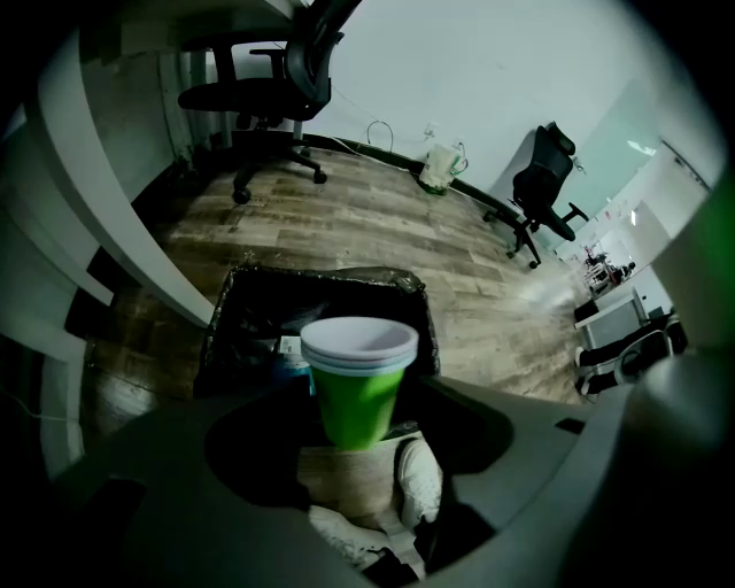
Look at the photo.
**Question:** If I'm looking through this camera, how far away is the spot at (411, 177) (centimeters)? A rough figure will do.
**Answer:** Estimated at 116 centimeters.

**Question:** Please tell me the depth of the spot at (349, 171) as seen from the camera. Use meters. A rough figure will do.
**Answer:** Roughly 0.93 meters from the viewpoint.

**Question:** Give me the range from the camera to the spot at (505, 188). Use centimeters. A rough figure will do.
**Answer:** I'd estimate 131 centimeters.

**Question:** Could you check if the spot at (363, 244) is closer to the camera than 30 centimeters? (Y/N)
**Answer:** N.

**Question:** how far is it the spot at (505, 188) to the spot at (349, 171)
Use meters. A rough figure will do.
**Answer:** I get 1.57 meters.

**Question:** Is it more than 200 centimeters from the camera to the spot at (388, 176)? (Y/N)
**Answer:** N.

